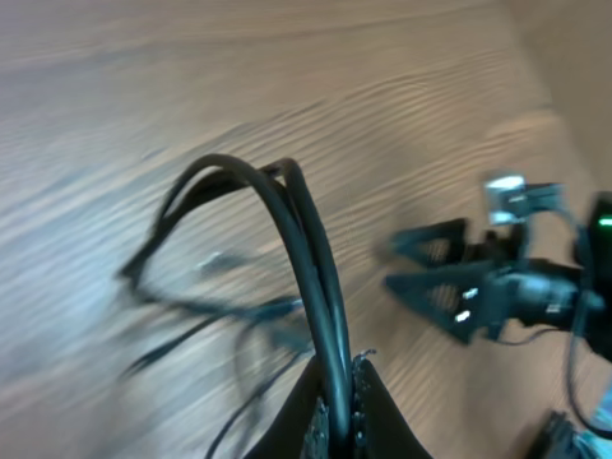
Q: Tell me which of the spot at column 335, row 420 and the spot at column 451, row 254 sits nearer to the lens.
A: That would be the spot at column 335, row 420.
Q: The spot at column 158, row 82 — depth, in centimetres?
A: The camera is 39.6 cm from the spot at column 158, row 82.
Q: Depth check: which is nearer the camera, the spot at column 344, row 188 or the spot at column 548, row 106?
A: It looks like the spot at column 344, row 188 is nearer.
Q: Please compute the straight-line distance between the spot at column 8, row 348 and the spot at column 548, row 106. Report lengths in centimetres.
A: roughly 82.9 cm
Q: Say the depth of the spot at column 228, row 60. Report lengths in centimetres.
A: The depth is 43.6 cm.
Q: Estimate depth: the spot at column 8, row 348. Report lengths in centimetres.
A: Close to 29.7 cm.
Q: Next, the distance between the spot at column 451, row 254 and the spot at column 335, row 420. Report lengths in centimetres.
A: 36.2 cm
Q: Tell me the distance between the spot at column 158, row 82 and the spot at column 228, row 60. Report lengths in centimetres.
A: Estimated: 7.9 cm.
